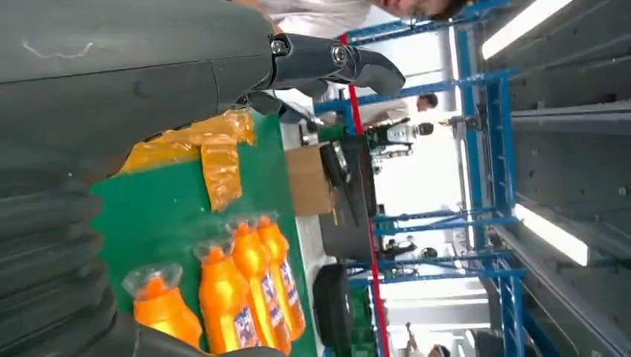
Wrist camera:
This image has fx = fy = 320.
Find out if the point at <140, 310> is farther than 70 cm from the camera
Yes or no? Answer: no
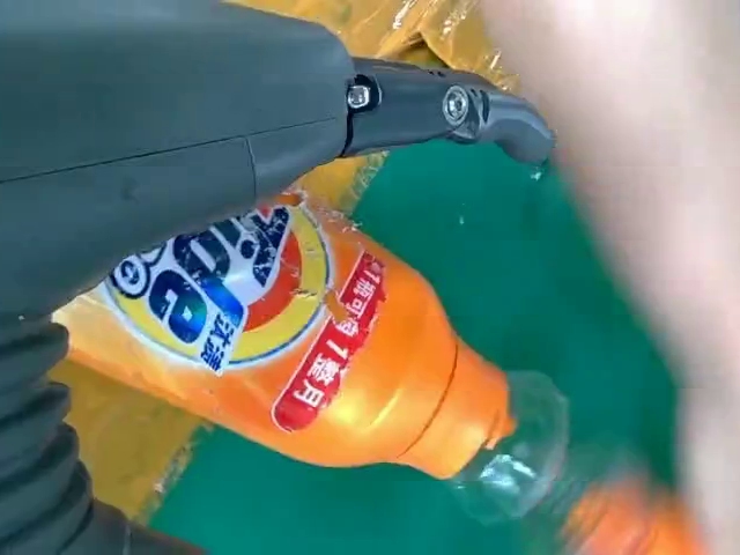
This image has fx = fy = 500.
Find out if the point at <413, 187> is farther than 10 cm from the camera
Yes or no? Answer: yes
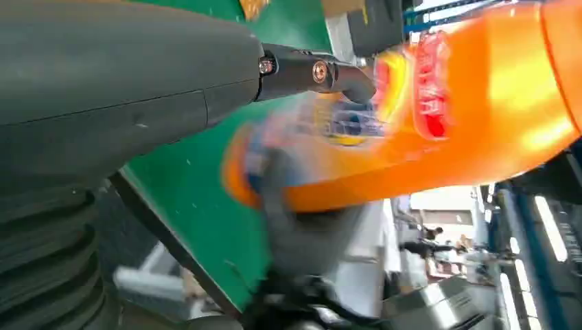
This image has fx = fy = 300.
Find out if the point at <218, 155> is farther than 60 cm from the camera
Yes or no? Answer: no
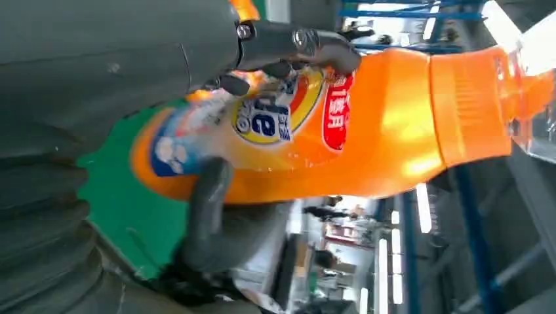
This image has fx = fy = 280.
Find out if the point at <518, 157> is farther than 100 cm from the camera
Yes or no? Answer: yes
